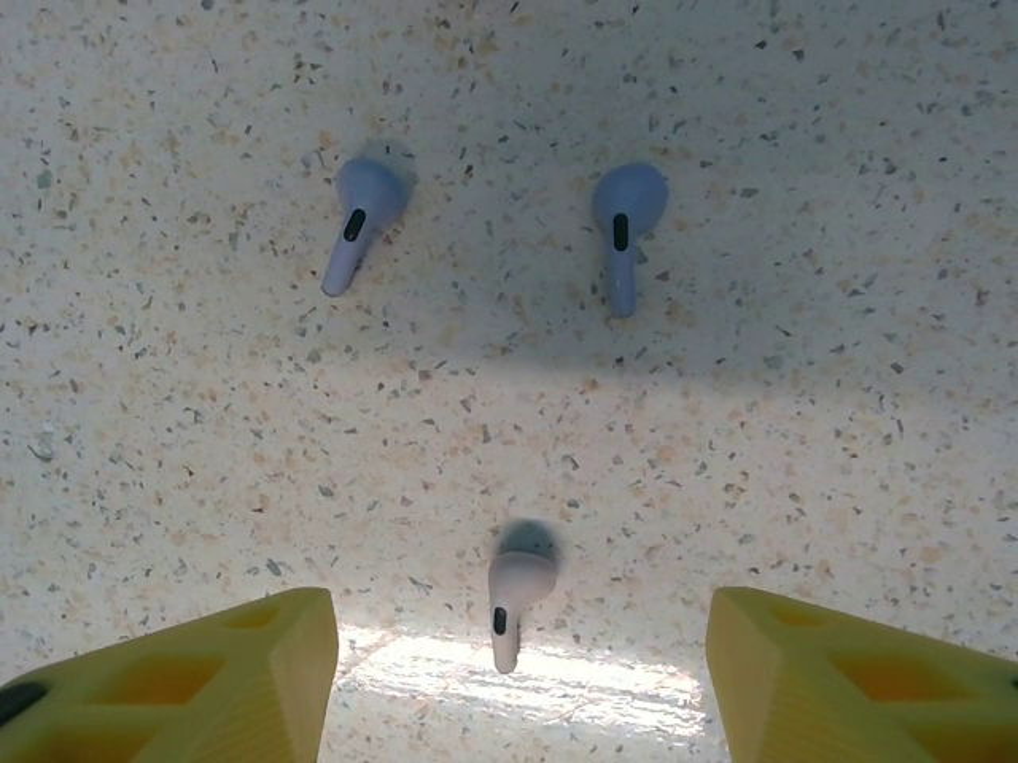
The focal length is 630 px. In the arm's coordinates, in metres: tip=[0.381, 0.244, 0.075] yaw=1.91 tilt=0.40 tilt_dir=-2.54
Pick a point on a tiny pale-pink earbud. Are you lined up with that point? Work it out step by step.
Tiny pale-pink earbud: pixel (516, 598)
Where the gripper would land: (546, 508)
Offset right in the picture ~ -0.007 m
Offset up in the picture ~ -0.020 m
Picture right, in the arm's axes = (cos(yaw), sin(yaw)) = (cos(1.91), sin(1.91)) = (-0.333, 0.943)
Picture up, in the arm's axes = (-sin(yaw), cos(yaw)) = (-0.943, -0.333)
Move = offset right * picture right + offset up * picture up = -0.007 * (-0.333, 0.943) + (-0.020) * (-0.943, -0.333) = (0.021, 0.000) m
New position = tip + move = (0.381, 0.244) + (0.021, 0.000) = (0.402, 0.244) m
Distance to move = sqrt(0.021**2 + 0.000**2) = 0.021 m
Lined up (within 0.02 m)? 0.021 >= 0.02, so no
